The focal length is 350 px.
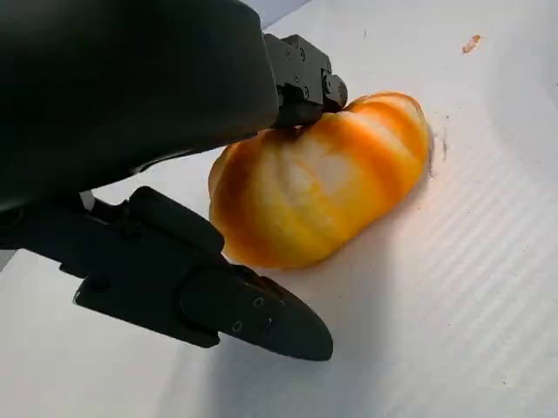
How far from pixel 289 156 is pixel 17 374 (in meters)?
0.28

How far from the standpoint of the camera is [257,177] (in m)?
0.14

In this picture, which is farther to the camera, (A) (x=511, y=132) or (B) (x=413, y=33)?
(B) (x=413, y=33)

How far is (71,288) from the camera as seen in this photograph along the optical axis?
304 millimetres

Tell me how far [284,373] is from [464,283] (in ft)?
0.24

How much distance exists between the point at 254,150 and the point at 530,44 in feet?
0.49

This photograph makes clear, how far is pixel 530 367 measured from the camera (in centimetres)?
9.3

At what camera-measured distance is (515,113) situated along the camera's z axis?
149 mm

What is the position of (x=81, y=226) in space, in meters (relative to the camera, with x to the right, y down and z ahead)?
(-0.045, 0.004, 0.076)

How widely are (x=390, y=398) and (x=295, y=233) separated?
6.6cm

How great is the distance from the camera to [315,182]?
0.14m

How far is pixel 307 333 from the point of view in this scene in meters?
0.11

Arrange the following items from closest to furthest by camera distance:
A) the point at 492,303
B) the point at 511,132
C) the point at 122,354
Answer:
the point at 492,303 → the point at 511,132 → the point at 122,354

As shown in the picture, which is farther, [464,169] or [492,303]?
[464,169]

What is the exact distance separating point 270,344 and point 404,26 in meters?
0.24

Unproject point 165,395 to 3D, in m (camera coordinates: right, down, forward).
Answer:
(-0.056, 0.088, 0.161)

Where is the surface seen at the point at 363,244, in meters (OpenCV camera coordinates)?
(0.035, 0.015, 0.152)

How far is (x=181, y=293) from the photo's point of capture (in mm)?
87

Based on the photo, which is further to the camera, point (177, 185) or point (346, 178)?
point (177, 185)

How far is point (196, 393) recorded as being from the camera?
152 mm

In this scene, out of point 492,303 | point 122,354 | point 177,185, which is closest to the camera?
point 492,303

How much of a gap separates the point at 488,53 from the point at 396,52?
0.210ft

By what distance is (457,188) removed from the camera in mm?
142
